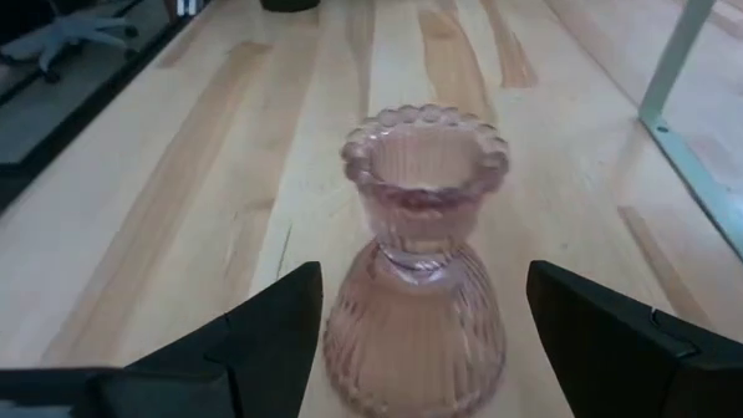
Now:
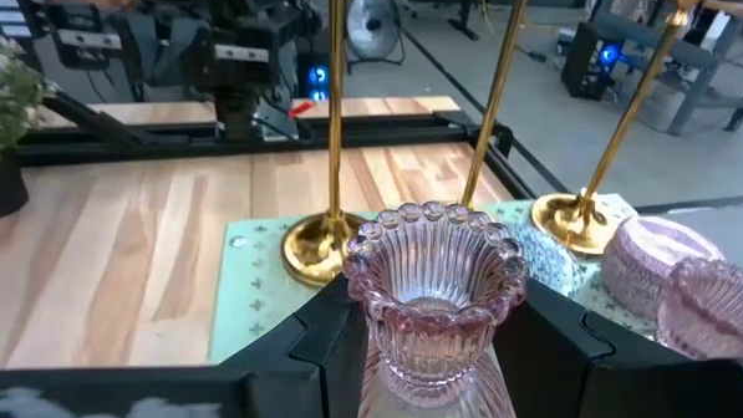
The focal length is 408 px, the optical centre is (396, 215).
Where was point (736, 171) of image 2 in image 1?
out of view
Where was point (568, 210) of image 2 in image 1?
out of view
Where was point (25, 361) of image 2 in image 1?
[384, 104]
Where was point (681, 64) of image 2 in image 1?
out of view
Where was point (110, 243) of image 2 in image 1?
[417, 31]
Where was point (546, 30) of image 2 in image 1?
out of view
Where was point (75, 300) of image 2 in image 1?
[407, 66]
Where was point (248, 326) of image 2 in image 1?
out of view
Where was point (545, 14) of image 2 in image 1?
out of view
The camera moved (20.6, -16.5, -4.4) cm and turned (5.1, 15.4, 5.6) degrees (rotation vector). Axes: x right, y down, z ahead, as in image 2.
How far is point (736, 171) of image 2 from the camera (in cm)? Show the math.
In image 1: out of view, so can't triangulate
Estimated depth: about 253.7 cm
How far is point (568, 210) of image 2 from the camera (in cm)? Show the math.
In image 1: out of view, so can't triangulate
Estimated depth: about 29.9 cm
